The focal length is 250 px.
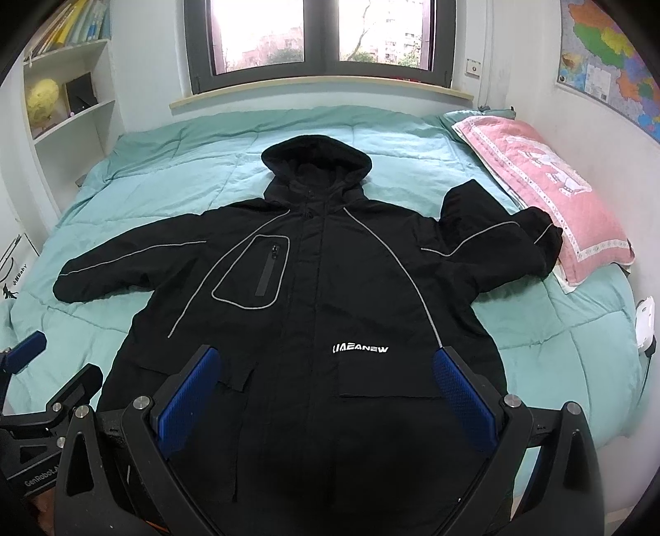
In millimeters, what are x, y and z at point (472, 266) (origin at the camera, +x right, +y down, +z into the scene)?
(224, -14, 358)

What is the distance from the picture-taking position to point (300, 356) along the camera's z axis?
0.956 ft

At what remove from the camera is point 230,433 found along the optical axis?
21.9 centimetres

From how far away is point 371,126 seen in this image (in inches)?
34.67

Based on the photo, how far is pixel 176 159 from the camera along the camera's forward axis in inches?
32.08

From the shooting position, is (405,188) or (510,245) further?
(405,188)

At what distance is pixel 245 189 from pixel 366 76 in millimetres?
788

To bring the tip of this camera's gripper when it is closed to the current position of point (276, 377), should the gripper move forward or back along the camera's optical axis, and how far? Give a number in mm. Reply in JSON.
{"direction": "forward", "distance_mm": 142}

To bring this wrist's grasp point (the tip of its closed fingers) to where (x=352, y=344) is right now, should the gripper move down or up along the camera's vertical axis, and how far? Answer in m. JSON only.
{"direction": "down", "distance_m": 0.047}

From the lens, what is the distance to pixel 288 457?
7.87 inches

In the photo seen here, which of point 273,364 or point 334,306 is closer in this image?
point 273,364

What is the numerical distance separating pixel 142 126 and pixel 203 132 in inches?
14.79

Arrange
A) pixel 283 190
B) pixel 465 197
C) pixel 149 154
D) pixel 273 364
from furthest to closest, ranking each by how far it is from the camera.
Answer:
pixel 149 154 > pixel 283 190 > pixel 465 197 > pixel 273 364

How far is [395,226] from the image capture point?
1.608 feet

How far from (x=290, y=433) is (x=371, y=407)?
87 mm

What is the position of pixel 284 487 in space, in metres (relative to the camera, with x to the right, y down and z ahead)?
(-0.045, 0.207, 0.182)

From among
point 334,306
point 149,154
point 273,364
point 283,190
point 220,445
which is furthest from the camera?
point 149,154

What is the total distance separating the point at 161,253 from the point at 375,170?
1.986ft

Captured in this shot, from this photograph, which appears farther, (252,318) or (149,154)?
(149,154)

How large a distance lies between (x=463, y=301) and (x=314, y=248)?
26.0cm

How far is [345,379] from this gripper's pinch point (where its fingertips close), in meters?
0.158

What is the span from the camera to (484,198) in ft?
1.403

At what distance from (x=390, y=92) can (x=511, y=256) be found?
34.28 inches

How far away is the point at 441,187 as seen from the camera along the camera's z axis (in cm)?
63.9

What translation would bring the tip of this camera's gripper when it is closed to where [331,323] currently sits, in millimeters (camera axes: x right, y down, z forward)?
(1, 26, 199)

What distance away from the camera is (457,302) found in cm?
33.0

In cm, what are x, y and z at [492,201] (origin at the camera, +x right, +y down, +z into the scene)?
(32.2, -14.7, 41.7)
